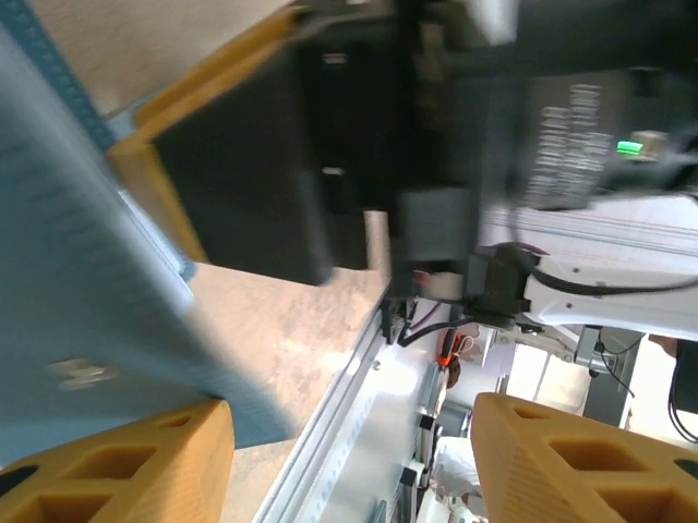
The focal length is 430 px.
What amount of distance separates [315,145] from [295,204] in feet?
0.048

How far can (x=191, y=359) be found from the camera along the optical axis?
87 millimetres

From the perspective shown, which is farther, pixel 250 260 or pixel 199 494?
pixel 250 260

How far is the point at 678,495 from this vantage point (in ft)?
0.185

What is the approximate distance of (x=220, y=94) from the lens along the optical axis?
8.8 centimetres

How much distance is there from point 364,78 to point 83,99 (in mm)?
85

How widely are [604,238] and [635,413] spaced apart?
18.49 inches

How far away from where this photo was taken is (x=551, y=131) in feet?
0.319

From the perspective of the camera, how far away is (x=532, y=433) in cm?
7.2

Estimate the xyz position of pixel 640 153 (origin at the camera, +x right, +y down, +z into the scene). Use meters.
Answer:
(0.070, -0.025, 0.099)

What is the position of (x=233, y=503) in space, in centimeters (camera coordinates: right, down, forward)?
(-6.5, 14.4, 24.7)

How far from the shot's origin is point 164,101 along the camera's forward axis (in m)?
0.130

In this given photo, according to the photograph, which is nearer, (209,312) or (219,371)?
(219,371)

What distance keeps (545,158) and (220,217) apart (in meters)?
0.080

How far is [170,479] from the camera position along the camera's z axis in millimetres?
65

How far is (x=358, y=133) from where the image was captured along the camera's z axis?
0.308 feet

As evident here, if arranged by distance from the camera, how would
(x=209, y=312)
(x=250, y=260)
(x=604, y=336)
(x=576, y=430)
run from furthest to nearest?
(x=604, y=336)
(x=209, y=312)
(x=250, y=260)
(x=576, y=430)

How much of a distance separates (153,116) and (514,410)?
12.8cm

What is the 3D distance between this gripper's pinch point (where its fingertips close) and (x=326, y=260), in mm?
40

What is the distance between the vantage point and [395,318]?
467 millimetres

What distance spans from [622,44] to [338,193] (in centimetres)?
7.1

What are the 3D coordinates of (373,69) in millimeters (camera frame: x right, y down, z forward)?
(6, -38, 85)

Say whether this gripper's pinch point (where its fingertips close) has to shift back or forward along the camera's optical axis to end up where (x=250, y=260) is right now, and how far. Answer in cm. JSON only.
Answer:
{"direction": "forward", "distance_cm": 2.1}

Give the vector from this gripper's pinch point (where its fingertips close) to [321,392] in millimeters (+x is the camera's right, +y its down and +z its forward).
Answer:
(-19, 73, 245)

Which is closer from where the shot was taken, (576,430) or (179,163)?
(576,430)

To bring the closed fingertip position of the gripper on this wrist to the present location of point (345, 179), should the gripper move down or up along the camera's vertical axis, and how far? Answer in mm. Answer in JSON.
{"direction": "up", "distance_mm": 53}

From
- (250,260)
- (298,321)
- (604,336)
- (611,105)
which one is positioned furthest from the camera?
(604,336)
